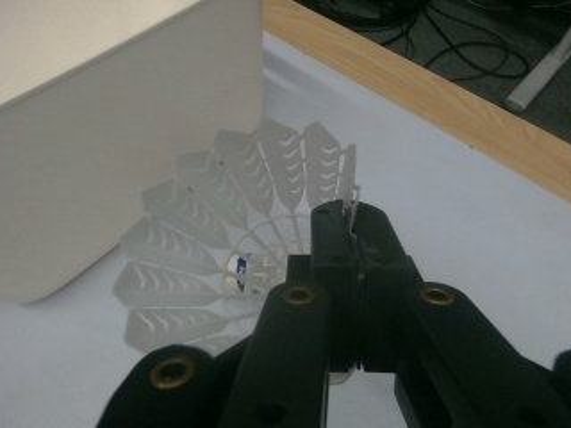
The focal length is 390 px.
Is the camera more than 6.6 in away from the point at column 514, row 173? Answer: yep
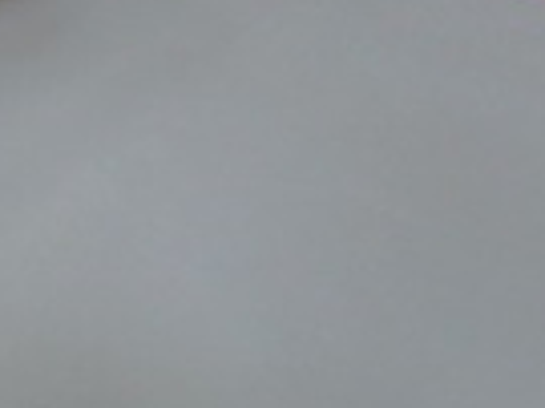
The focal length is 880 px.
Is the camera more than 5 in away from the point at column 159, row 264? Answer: yep
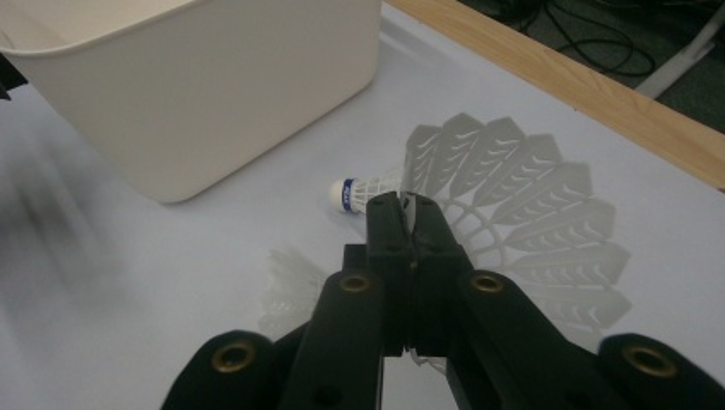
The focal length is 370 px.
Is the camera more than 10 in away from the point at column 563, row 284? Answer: nope
